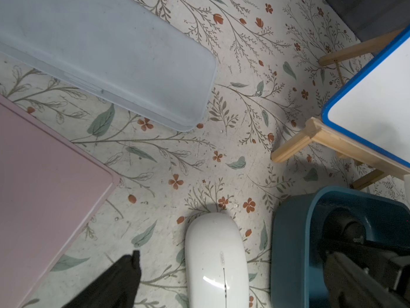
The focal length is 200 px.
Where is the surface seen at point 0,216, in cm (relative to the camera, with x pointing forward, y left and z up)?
(15.9, 14.1, -4.1)

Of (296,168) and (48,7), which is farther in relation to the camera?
(296,168)

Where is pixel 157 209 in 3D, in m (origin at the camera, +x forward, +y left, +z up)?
(0.199, 0.044, -0.050)

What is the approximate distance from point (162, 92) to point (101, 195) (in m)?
0.10

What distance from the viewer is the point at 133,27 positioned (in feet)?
0.61

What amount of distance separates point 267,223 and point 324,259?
7.0 centimetres

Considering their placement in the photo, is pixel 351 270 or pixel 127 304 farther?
pixel 127 304

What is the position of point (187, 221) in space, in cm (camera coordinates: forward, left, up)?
(20.7, 1.6, -6.4)

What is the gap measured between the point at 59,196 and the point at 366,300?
20.2cm

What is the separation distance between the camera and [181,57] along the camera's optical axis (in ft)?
0.66

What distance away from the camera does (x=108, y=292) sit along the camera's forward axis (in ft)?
0.26

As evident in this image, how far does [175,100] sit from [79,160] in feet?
0.31

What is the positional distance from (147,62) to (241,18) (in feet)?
0.58

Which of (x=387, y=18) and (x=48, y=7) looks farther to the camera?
(x=387, y=18)

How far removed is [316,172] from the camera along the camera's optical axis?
289mm

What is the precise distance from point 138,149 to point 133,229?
0.07 m

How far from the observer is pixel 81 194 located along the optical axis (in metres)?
0.18

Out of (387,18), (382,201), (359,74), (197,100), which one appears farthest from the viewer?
(387,18)

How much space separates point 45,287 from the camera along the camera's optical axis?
163mm

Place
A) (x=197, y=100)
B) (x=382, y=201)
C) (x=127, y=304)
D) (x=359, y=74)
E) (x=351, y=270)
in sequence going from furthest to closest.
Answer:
(x=382, y=201) > (x=197, y=100) > (x=359, y=74) > (x=127, y=304) > (x=351, y=270)

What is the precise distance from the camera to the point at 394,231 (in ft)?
0.91

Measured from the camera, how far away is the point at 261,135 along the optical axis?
26.2 cm

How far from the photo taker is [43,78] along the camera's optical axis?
0.606ft
